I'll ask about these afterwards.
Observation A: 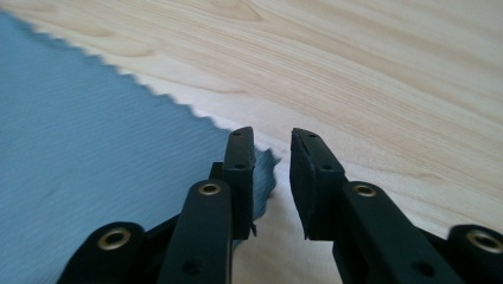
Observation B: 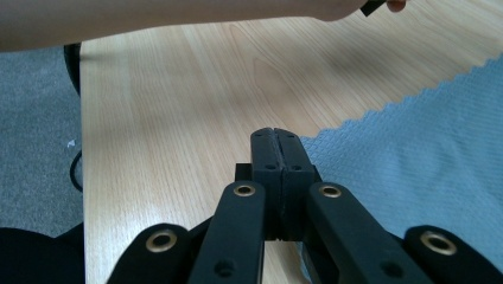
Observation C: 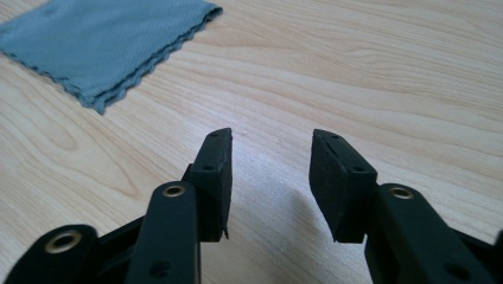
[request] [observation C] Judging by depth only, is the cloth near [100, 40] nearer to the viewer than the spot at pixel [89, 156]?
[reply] No.
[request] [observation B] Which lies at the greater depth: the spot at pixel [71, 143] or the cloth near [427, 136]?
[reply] The spot at pixel [71, 143], by depth.
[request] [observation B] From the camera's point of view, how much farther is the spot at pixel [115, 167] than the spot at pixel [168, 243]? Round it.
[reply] It's 10 cm farther away.
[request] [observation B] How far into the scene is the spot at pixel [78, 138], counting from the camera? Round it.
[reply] 104 cm from the camera.
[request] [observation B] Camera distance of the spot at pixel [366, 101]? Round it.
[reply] 19 cm from the camera.
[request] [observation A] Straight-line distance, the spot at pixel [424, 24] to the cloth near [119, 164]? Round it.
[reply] Around 22 cm.
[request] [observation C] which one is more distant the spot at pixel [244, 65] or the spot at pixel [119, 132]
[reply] Looks like the spot at pixel [244, 65].
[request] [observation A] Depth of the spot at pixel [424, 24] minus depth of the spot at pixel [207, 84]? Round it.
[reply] 4 cm more distance.
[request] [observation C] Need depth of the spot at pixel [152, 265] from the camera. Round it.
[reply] The camera is 5 cm from the spot at pixel [152, 265].
